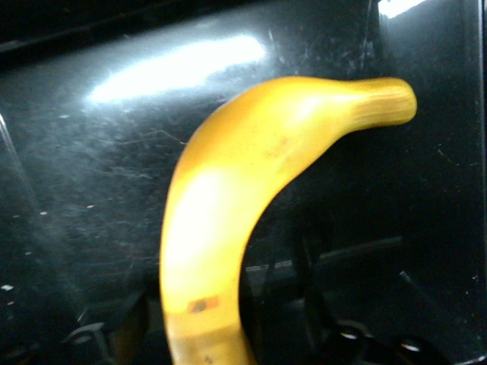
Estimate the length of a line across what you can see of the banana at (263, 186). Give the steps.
True size: about 12.0 cm
Edges: (167, 338), (332, 79)
Apparent size = sqrt((332 - 167)^2 + (338 - 79)^2) = 307 px
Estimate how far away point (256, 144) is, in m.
0.10
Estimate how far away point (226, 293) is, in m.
0.12
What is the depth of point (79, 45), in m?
0.12
